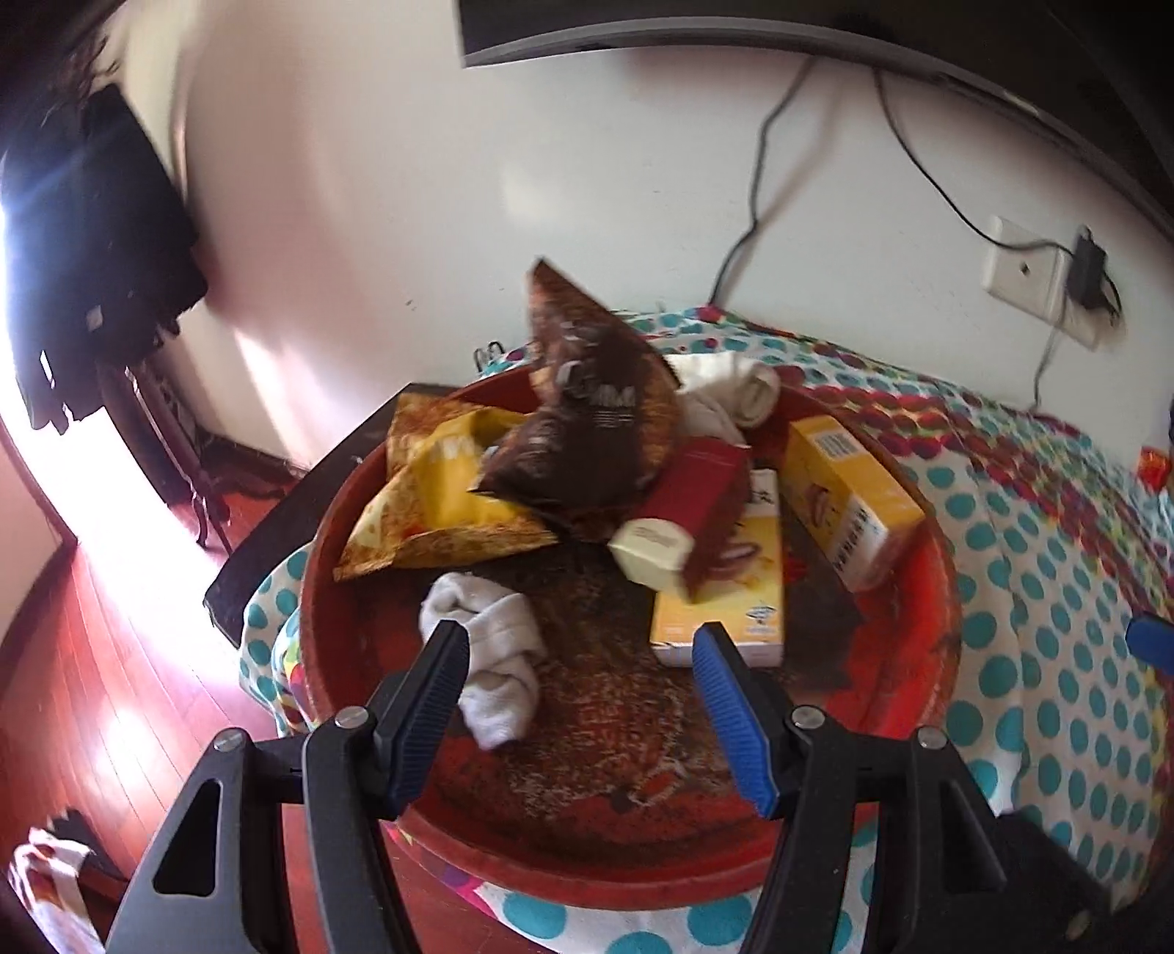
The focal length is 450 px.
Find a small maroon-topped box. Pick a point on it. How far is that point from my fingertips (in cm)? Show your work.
Where the fingertips would meet: at (578, 624), depth ≈ 13.1 cm
Small maroon-topped box: at (666, 548), depth ≈ 16.1 cm
Forward = object depth - fingertip depth = 16.1 - 13.1 = 3.0 cm
Right of the fingertips ≈ 3.2 cm
Down from the fingertips ≈ -2.0 cm
Distance = sqrt(forward^2 + right^2 + down^2) = sqrt(3.0^2 + 3.2^2 + (-2.0)^2) = 4.8 cm
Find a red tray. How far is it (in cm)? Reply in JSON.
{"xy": [690, 846], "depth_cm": 12.9}
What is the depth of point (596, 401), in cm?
18.2
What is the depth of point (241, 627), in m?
0.378
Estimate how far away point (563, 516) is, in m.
0.171
